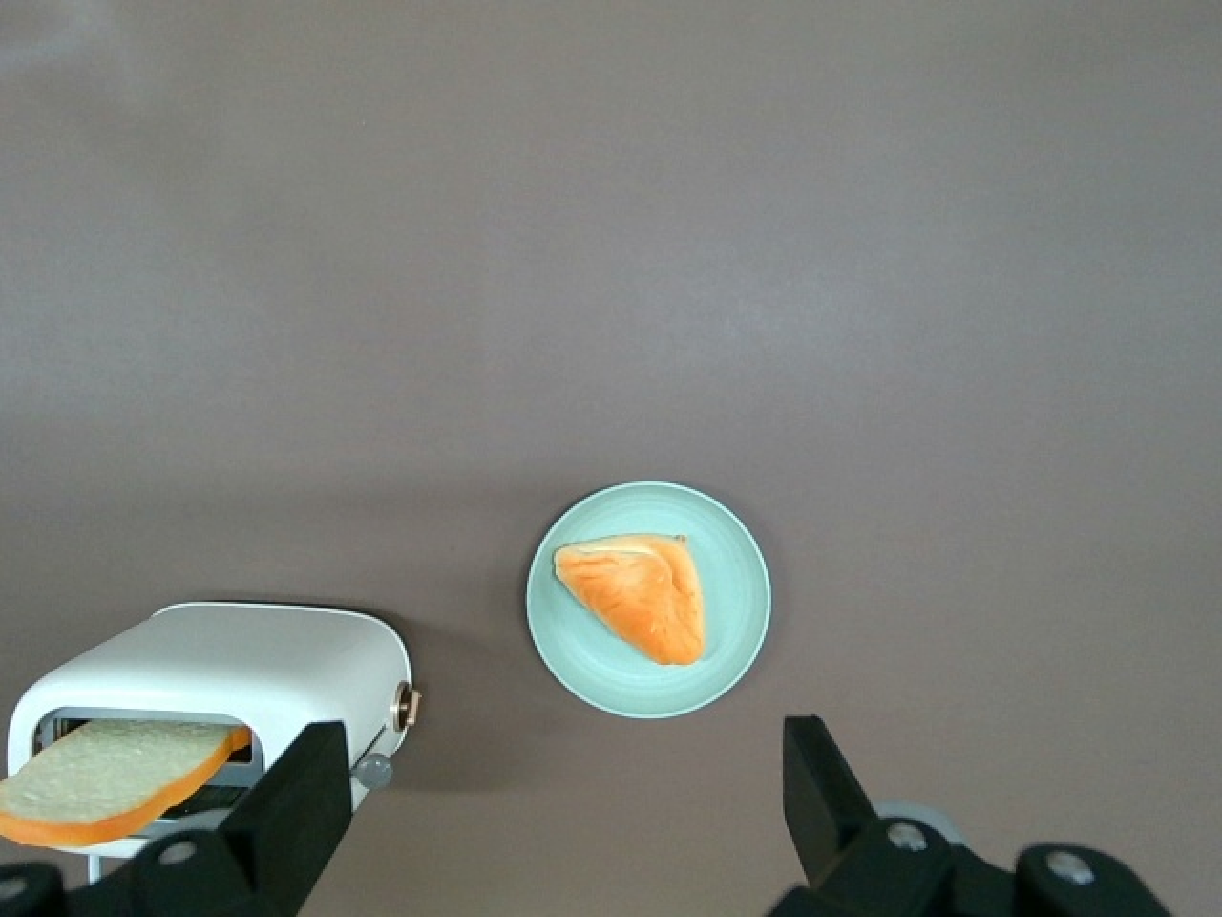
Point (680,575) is 1.1in above the table.
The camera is 24.1in above the table.
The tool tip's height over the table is 18.2in.
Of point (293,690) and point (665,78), point (665,78) is lower.
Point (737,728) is 0.0in above the table.
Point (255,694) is 6.0in above the table.
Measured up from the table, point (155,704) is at 6.3in.
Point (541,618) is 0.6in above the table.
